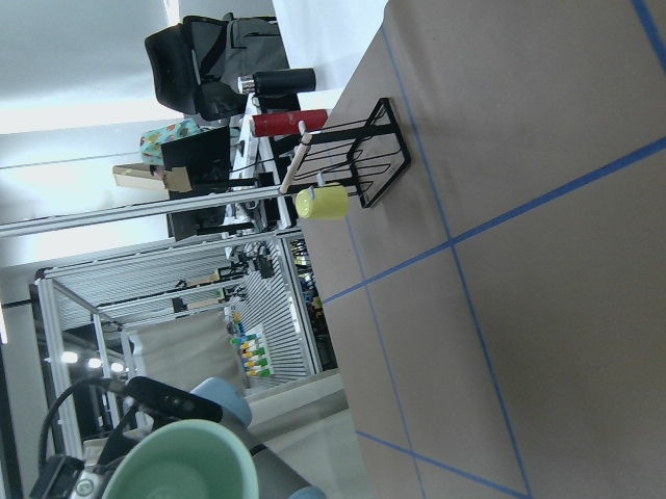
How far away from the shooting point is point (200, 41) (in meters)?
2.390

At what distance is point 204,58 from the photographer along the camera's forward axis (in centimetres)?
243.1

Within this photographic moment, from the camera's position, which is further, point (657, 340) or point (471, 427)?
point (471, 427)

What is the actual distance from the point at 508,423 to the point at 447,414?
18.1 cm

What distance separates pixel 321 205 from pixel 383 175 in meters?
0.135

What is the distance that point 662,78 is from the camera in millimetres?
411

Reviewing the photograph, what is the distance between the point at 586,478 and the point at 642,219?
33.9 centimetres

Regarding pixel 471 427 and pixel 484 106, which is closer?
pixel 484 106

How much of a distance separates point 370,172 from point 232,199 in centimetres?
66.6

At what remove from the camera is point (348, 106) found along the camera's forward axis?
1028 mm

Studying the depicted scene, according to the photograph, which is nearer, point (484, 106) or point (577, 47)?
point (577, 47)

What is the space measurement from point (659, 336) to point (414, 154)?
1.522 ft

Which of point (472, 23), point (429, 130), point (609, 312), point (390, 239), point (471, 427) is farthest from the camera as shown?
point (390, 239)

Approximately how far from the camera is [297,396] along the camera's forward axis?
6.384 feet

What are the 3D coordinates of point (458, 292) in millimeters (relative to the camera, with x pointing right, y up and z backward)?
(202, -73, -776)

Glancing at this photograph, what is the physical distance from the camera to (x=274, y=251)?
2247 mm

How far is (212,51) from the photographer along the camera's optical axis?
243.8cm

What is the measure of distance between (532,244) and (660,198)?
0.580ft

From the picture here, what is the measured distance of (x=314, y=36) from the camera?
1392 millimetres

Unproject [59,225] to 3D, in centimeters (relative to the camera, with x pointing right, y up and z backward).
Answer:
(-78.3, 6.5, -137.3)

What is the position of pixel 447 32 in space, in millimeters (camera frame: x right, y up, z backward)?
(160, 300, -668)

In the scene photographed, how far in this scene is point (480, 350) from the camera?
74.9 centimetres

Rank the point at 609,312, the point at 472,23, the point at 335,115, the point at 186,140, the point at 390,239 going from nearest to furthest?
the point at 609,312 < the point at 472,23 < the point at 390,239 < the point at 335,115 < the point at 186,140
